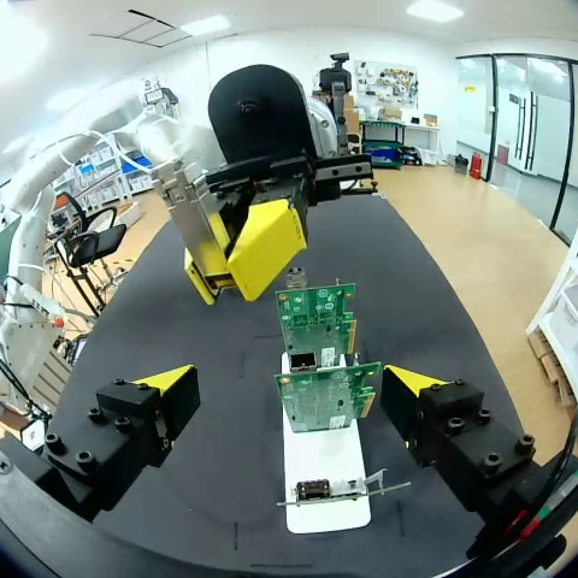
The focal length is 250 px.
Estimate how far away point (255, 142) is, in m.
0.154
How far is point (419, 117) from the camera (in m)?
3.428
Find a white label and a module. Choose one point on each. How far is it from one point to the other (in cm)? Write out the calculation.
White label: pixel (328, 354), depth ≈ 25.7 cm
Module: pixel (317, 324), depth ≈ 22.6 cm
Difference in the image plane ≈ 4.0 cm
Depth difference = 25.7 - 22.6 = 3.1 cm
Distance = sqrt(difference in the image plane^2 + depth difference^2) = sqrt(4.0^2 + 3.1^2) = 5.1 cm
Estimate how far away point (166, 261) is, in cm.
52.8
